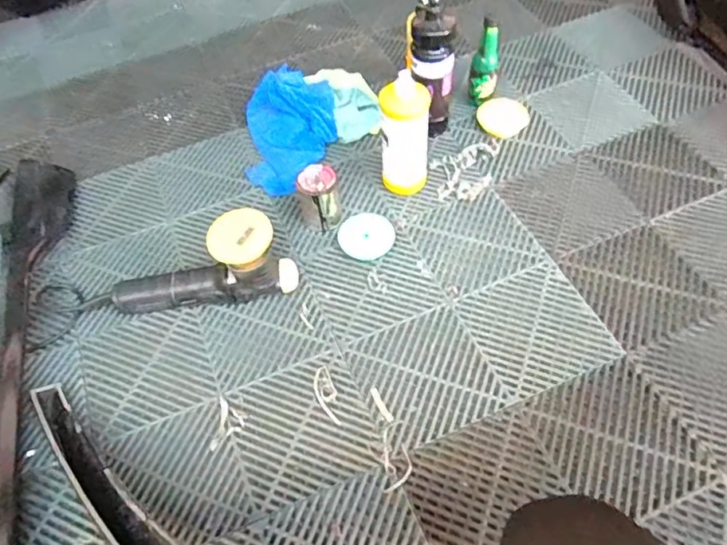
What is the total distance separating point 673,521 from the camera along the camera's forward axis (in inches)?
28.57

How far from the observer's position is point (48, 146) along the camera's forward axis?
1.228 m

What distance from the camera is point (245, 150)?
1158 millimetres

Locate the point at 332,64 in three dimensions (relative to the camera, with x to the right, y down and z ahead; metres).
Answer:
(-0.071, -0.482, 1.298)

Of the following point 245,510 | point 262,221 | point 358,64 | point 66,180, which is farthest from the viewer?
point 358,64

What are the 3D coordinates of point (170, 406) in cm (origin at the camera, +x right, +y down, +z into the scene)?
(-29.5, 20.6, 85.4)

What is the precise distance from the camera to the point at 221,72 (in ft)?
4.409

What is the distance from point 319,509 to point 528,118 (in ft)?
2.808

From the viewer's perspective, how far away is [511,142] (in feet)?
3.714

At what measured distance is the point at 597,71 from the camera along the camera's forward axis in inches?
48.26

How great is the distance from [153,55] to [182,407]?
95.4cm

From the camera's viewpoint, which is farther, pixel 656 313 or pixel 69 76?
pixel 69 76

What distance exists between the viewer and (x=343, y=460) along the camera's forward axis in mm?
792

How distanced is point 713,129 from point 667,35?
304 millimetres

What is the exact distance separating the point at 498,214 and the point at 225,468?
632 mm

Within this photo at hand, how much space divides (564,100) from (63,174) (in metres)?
1.041

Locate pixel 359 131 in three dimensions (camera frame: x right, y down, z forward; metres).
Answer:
(-0.009, -0.288, 1.151)

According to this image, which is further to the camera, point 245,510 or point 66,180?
point 66,180

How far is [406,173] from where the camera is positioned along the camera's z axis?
1041 mm

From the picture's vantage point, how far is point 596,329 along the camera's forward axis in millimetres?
882

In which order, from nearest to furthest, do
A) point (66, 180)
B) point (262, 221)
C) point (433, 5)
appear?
1. point (262, 221)
2. point (433, 5)
3. point (66, 180)

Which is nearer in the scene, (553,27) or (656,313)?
(656,313)

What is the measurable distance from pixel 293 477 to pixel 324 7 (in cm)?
120.1
